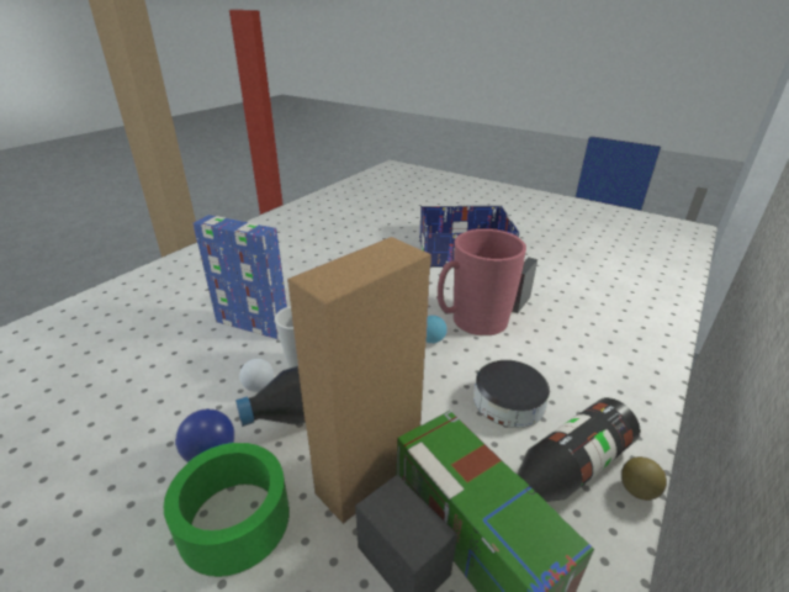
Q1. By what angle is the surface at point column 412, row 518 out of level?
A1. 0 deg.

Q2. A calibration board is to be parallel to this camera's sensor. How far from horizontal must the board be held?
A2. 58 deg.

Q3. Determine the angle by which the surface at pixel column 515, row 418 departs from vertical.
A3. 0 deg.

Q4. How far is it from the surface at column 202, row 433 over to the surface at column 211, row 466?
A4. 3 centimetres.

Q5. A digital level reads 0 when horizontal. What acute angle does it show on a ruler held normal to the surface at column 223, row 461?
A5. 1 deg.

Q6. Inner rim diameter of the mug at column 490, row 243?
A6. 9 centimetres.

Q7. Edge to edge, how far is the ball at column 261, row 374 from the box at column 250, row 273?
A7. 8 centimetres.

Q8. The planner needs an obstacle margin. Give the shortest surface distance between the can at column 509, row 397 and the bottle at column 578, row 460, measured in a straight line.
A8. 3 centimetres.

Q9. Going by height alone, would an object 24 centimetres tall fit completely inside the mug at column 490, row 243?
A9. No.

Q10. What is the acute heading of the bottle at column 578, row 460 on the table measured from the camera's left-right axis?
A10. 36 deg.

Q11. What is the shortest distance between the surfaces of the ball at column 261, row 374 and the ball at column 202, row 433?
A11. 6 centimetres.

